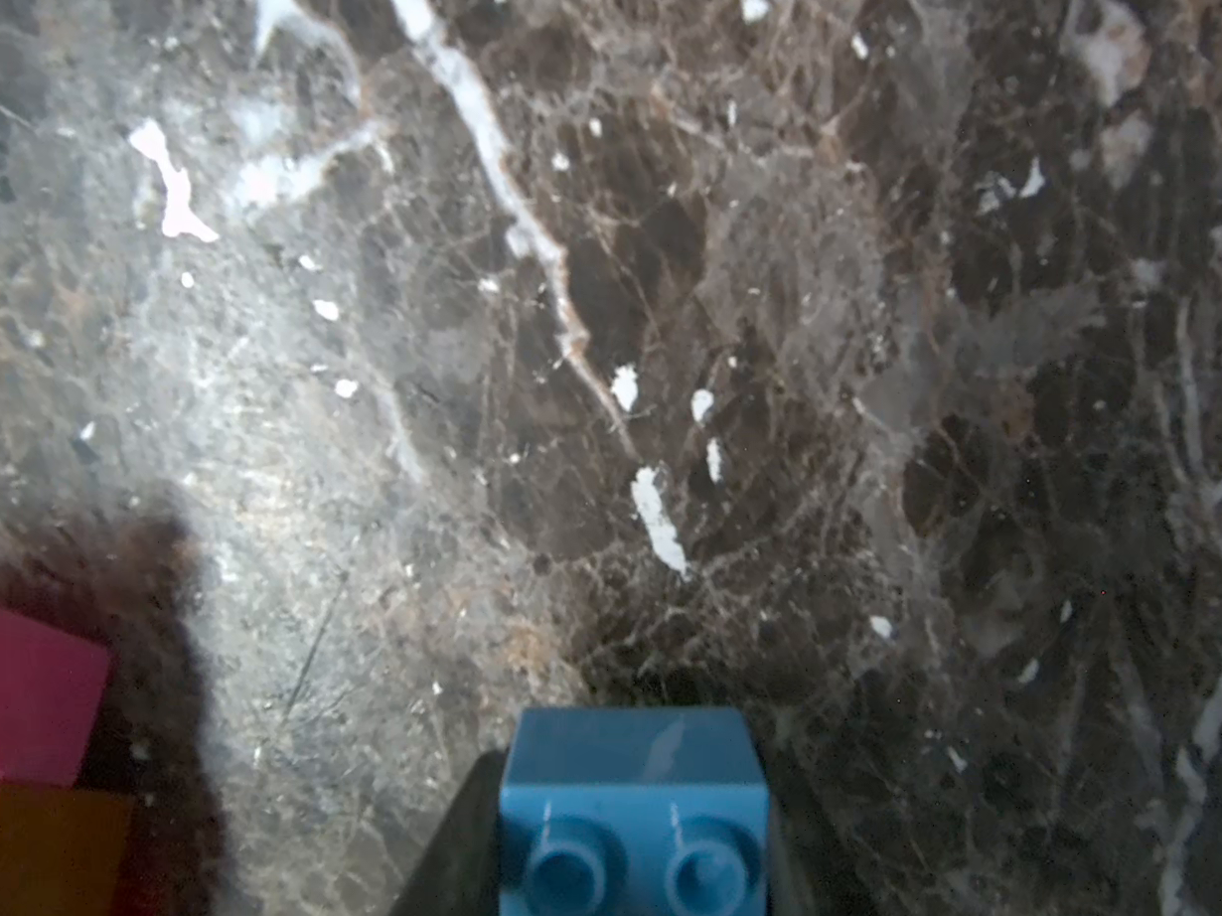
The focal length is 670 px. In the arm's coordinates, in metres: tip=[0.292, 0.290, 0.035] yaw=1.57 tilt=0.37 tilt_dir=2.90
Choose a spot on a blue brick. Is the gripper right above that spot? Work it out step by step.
Blue brick: at (632, 823)
Where the gripper would land: (625, 785)
Offset right in the image ≈ -0.001 m
Offset up in the image ≈ 0.007 m (measured parallel to the ground, though from here the point appears below the landing spot)
Image right, in the arm's axes = (cos(yaw), sin(yaw)) = (cos(1.57), sin(1.57)) = (0.001, 1.000)
Image up, in the arm's axes = (-sin(yaw), cos(yaw)) = (-1.000, 0.001)
Move = offset right * image right + offset up * image up = -0.001 * (0.001, 1.000) + 0.007 * (-1.000, 0.001) = (-0.007, -0.001) m
Target = tip + move = (0.292, 0.290) + (-0.007, -0.001) = (0.285, 0.289) m
Length of the move = sqrt((-0.007)^2 + (-0.001)^2) = 0.007 m
Lined up (within 0.02 m)? 0.007 < 0.02, so yes
